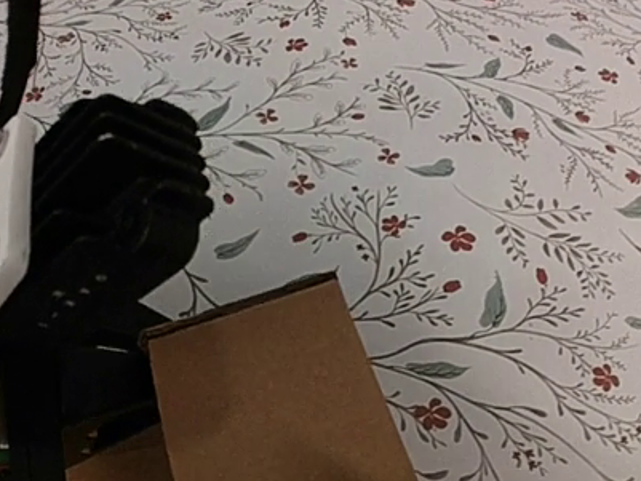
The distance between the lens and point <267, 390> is 14cm.
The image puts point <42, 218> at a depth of 9cm.
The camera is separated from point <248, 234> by 29cm.
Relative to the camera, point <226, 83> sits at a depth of 36cm.
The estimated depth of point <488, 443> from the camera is 22cm.
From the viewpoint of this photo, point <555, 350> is 25cm away.
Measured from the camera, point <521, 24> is 39cm away.
